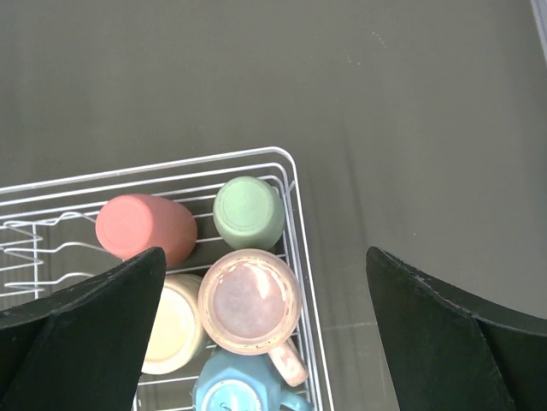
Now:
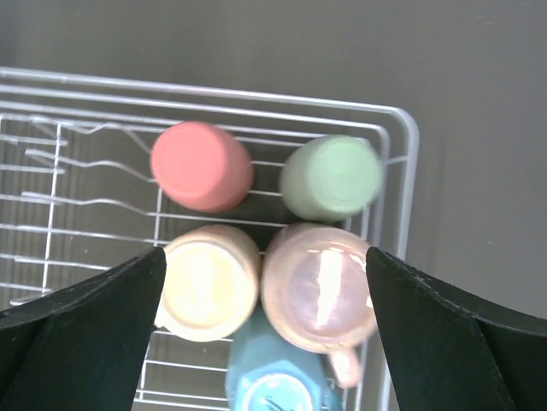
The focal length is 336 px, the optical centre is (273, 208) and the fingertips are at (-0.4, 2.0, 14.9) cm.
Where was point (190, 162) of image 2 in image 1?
[124, 225]
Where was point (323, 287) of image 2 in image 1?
[245, 297]
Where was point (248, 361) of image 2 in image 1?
[203, 376]
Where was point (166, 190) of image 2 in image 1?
[111, 252]
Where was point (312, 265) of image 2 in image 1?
[232, 282]
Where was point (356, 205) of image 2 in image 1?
[259, 227]
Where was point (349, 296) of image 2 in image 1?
[267, 300]
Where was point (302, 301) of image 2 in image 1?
[230, 313]
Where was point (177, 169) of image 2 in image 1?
[115, 232]
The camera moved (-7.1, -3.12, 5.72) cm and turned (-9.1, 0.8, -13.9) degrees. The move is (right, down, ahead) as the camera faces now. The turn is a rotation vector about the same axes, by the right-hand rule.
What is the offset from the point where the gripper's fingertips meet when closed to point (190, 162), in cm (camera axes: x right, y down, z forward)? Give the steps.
In image 1: (124, 225)
Lens distortion: small
Corrected for the turn = (124, 225) rotated by (9.1, -0.8, 13.9) degrees = (123, 134)
Parallax in x = 123 - 190 = -67 px
Pixels from centre = 123 - 273 = -150 px
Depth = (focal length × move right - pixels from centre × move ahead) / parallax = (336 × (-7.1) - (-150) × 5.72) / (-67) = (-2385.6 - (-858)) / (-67) = -1527.6 / (-67) = 22.8 cm
Right of the camera = (x - centre x) × depth / focal length = (190 - 273) × 22.8 / 336 = -5.6 cm
Down from the camera = (y - centre y) × depth / focal length = (162 - 208) × 22.8 / 336 = -3.1 cm
From the fingertips = (right, down, depth) - fingertips = (-5.6, -3.1, 22.8) - (-0.4, 2.0, 14.9) = (-5.2, -5.1, 7.9) cm
Between the fingers? no
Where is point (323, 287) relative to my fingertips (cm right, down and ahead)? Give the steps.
In image 1: (245, 297)
Lens distortion: small
Corrected for the turn = (245, 297) rotated by (9.1, -0.8, 13.9) degrees = (227, 233)
Parallax in x = 227 - 323 = -96 px
Pixels from centre = 227 - 273 = -46 px
Depth = (focal length × move right - pixels from centre × move ahead) / parallax = (336 × (-7.1) - (-46) × 5.72) / (-96) = (-2385.6 - (-263.12)) / (-96) = -2122.48 / (-96) = 22.1 cm
Right of the camera = (x - centre x) × depth / focal length = (323 - 273) × 22.1 / 336 = 3.3 cm
Down from the camera = (y - centre y) × depth / focal length = (287 - 208) × 22.1 / 336 = 5.2 cm
From the fingertips = (right, down, depth) - fingertips = (3.3, 5.2, 22.1) - (-0.4, 2.0, 14.9) = (3.7, 3.2, 7.2) cm
Between the fingers? no
